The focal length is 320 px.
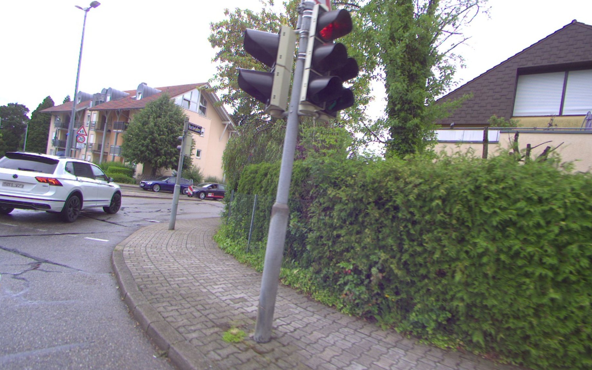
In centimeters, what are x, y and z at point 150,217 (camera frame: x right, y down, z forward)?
(-545, 119, 1207)

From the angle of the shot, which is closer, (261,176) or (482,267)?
(482,267)

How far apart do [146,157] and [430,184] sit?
31.8 m

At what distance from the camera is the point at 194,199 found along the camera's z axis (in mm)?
22642

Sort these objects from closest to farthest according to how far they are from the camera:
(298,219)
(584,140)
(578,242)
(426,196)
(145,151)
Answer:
(578,242) → (426,196) → (298,219) → (584,140) → (145,151)

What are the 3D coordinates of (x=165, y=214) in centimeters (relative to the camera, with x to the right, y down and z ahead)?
(-554, 120, 1368)

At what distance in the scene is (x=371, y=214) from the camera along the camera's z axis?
12.8 feet

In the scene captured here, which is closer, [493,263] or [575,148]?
[493,263]

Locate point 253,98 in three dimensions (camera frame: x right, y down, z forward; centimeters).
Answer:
(-42, -84, 326)

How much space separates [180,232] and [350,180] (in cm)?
633

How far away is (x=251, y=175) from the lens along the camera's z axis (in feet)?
25.7

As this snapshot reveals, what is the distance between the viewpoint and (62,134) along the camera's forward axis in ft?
166

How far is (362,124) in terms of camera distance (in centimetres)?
613

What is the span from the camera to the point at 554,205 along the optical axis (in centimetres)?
291

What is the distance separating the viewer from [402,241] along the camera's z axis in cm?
373

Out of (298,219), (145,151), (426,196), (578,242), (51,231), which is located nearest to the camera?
(578,242)

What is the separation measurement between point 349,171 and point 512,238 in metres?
1.99

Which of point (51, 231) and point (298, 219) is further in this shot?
point (51, 231)

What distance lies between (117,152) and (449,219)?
41.6m

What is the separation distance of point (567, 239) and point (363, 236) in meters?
2.01

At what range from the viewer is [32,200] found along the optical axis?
24.7 ft

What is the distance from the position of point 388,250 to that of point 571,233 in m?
1.69

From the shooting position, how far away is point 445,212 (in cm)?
343
